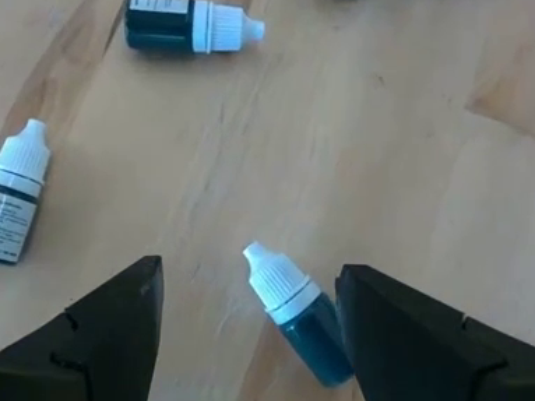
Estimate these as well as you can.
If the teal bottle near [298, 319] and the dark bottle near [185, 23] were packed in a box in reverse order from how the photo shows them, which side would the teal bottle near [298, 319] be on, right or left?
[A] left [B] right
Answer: A
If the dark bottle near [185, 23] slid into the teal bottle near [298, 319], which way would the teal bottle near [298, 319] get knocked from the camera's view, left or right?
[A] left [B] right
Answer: B
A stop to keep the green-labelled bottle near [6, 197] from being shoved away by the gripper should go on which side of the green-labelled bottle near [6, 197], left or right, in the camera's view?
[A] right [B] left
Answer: B
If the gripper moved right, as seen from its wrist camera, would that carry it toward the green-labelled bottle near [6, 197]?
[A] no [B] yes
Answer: A
